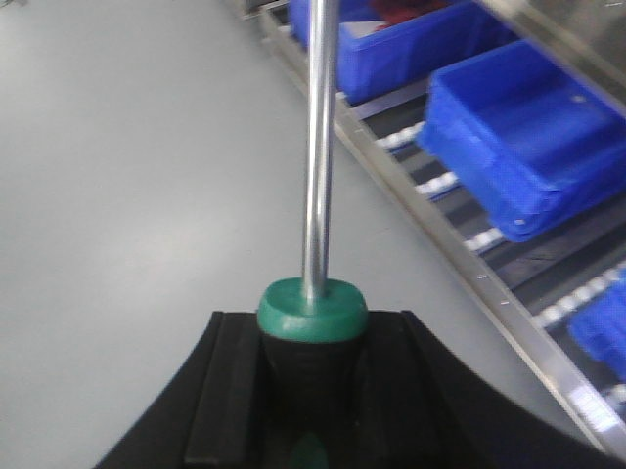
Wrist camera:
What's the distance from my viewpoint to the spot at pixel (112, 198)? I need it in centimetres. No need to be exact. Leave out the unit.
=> 150
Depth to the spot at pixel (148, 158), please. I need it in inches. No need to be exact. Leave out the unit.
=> 62
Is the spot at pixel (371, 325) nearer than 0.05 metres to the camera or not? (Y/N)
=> N
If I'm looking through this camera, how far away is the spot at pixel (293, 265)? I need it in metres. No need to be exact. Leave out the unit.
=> 1.29
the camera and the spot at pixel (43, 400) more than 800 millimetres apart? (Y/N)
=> Y
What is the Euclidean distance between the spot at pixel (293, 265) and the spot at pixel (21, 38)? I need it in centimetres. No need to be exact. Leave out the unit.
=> 163
